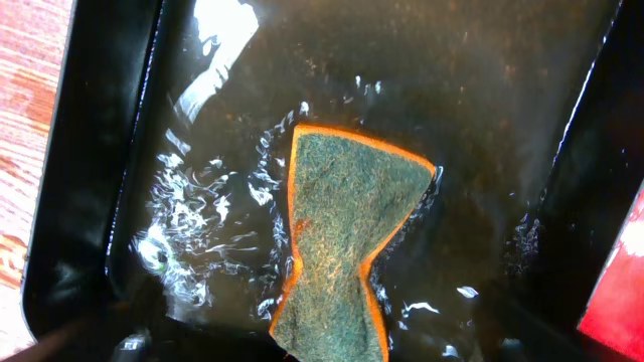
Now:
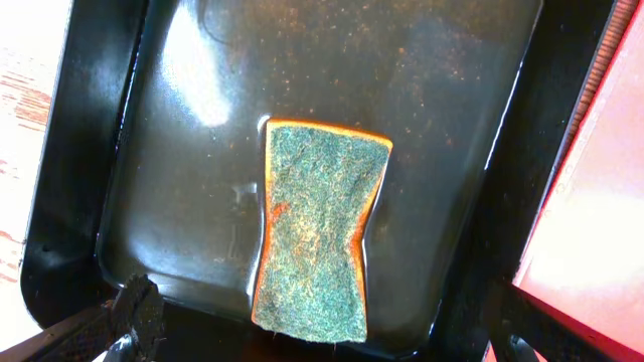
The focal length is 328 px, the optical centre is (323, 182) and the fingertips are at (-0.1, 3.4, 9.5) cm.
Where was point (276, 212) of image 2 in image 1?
[297, 229]
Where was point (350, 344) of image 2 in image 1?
out of view
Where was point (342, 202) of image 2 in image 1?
[370, 226]
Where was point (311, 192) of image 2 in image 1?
[336, 211]
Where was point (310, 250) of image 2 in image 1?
[328, 277]
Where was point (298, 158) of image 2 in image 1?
[326, 171]
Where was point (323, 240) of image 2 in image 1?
[344, 266]
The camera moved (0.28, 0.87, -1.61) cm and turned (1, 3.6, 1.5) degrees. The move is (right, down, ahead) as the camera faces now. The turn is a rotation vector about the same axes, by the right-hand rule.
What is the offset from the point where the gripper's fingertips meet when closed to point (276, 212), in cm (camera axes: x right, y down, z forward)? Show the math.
Match in image 1: (297, 229)
Lens distortion: small
Without the rotation = (297, 229) rotated by (-1, -3.6, -1.5) degrees = (277, 236)
Parallax in y = 236 − 212 = 24 px
Pixels from centre = 236 − 182 = 54 px
Depth = (focal length × move down − pixels from centre × move ahead) ÷ parallax = (328 × 0.87 − 54 × (-1.61)) ÷ 24 = (285.36 − (-86.94)) ÷ 24 = 372.3 ÷ 24 = 15.5 cm
Right of the camera = (x − centre x) × depth ÷ focal length = (276 − 323) × 15.5 ÷ 328 = -2.2 cm
Down from the camera = (y − centre y) × depth ÷ focal length = (212 − 182) × 15.5 ÷ 328 = 1.4 cm
From the fingertips = (right, down, depth) − fingertips = (-2.2, 1.4, 15.5) − (-0.1, 3.4, 9.5) = (-2.1, -2.0, 6.0) cm
Between the fingers? no
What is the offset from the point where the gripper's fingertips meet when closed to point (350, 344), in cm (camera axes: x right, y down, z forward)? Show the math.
Match in image 1: out of view, so can't triangulate
Estimated depth ≈ 17.6 cm
Right of the camera = (x − centre x) × depth ÷ focal length = (350 − 323) × 17.6 ÷ 328 = 1.4 cm
Down from the camera = (y − centre y) × depth ÷ focal length = (344 − 182) × 17.6 ÷ 328 = 8.7 cm
From the fingertips = (right, down, depth) − fingertips = (1.4, 8.7, 17.6) − (-0.1, 3.4, 9.5) = (1.5, 5.3, 8.1) cm
Between the fingers? no
